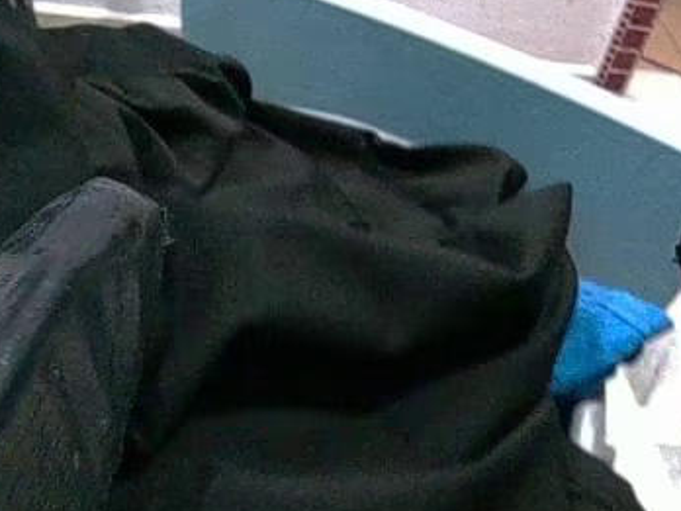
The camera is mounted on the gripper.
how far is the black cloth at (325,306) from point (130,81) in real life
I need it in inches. approximately 6.7 inches
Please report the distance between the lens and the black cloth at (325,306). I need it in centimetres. approximately 27.7 centimetres
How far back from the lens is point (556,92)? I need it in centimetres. approximately 42.5 centimetres
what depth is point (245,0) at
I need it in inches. approximately 19.4 inches
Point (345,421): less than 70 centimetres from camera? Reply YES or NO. YES
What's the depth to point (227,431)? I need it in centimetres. approximately 25.5 centimetres
